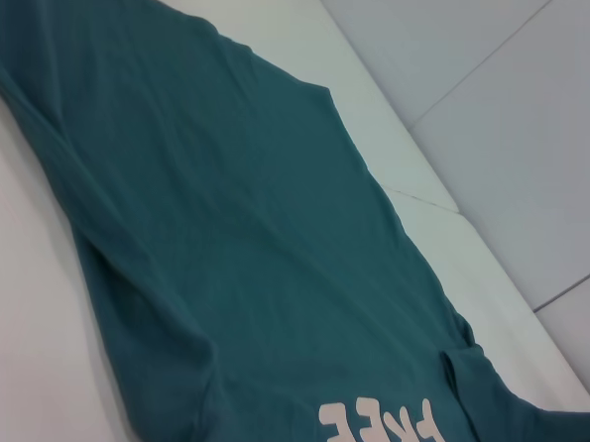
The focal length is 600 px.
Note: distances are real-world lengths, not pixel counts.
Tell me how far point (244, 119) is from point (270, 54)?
0.234 m

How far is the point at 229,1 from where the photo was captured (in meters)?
0.815

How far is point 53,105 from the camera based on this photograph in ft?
1.286

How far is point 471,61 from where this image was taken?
1041 millimetres

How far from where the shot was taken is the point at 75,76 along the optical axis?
43.3 centimetres

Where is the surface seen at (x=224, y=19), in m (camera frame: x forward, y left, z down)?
(0.753, 0.088, -0.251)

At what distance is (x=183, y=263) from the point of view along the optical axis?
15.15 inches

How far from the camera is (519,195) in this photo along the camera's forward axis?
963 mm

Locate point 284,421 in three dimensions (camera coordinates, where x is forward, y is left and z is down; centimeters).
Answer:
(34.2, 0.6, 11.3)

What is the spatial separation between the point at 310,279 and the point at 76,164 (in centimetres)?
20.9

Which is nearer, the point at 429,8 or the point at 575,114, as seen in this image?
the point at 575,114

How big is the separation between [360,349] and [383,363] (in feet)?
0.084

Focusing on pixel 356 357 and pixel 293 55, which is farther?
pixel 293 55

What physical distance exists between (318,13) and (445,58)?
26.8 cm

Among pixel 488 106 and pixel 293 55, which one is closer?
pixel 293 55

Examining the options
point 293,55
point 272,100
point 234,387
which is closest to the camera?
point 234,387

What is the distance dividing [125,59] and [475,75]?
703 mm

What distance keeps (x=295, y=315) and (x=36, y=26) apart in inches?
11.02

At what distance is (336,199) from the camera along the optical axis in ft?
2.091

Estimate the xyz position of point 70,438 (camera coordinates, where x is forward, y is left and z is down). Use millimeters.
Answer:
(261, 96, 94)

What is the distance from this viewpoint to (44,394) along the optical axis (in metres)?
0.265

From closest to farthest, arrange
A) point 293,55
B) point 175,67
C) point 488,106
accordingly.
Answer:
point 175,67 < point 293,55 < point 488,106

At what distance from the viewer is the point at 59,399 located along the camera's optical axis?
0.269 metres
